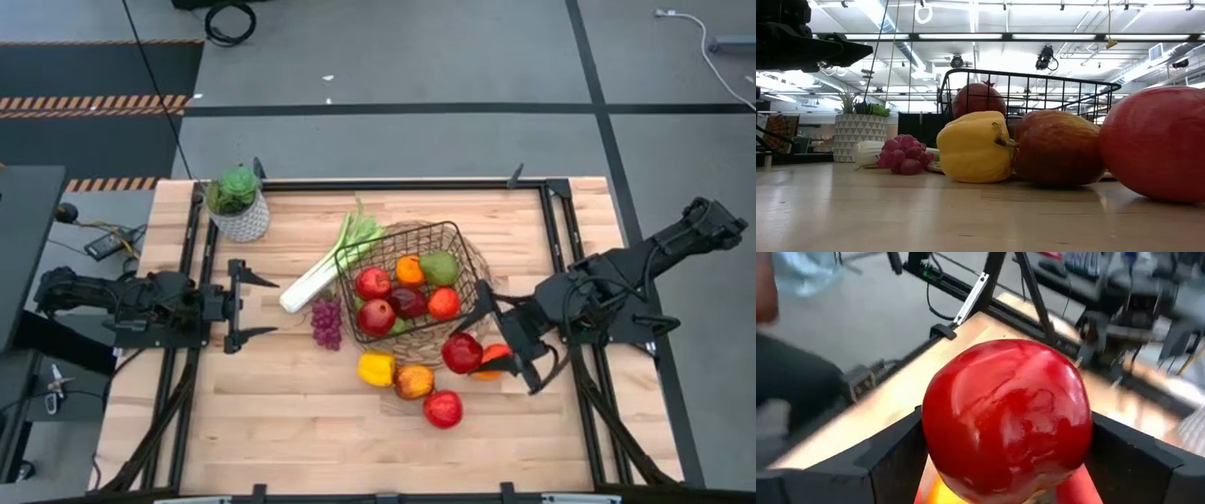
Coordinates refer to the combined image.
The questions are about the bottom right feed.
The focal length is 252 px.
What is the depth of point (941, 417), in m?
0.078
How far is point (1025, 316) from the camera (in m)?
0.752
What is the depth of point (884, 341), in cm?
171.1
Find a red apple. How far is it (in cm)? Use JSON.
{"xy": [1005, 422], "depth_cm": 7.3}
